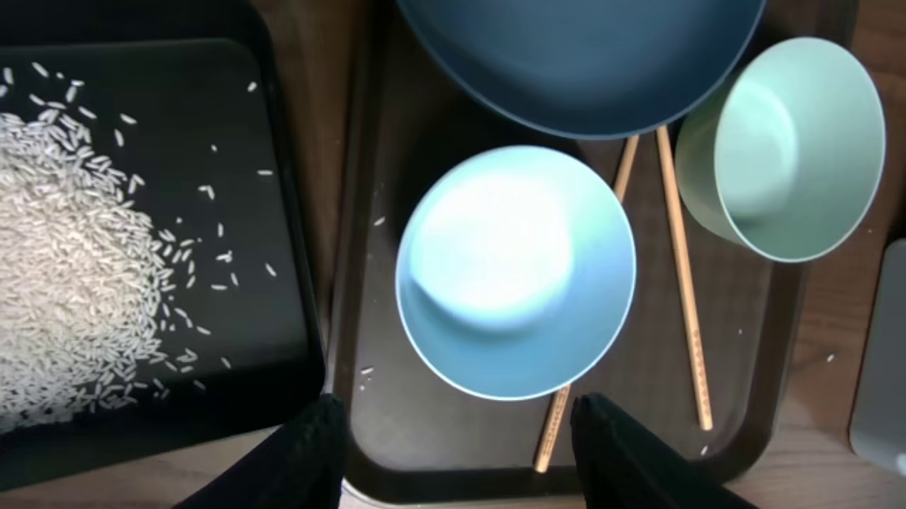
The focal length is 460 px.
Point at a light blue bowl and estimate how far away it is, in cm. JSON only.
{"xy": [517, 255], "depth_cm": 25.9}
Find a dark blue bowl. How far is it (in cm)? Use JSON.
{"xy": [592, 68], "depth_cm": 25.4}
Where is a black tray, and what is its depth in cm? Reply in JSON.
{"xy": [167, 57], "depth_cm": 20.6}
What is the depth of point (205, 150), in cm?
21.5
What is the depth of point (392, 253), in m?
0.24
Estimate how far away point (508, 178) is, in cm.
24.2
